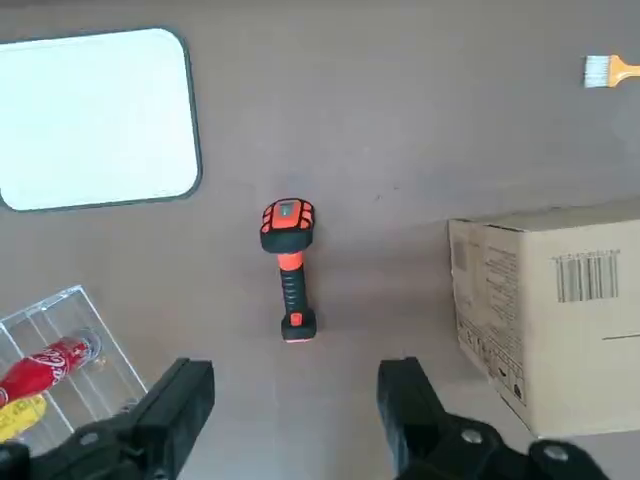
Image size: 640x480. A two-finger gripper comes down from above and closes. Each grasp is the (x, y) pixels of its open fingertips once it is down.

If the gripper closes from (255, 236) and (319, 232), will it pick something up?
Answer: Yes

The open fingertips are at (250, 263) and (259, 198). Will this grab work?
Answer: No

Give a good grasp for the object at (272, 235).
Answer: [[279, 196], [288, 263]]

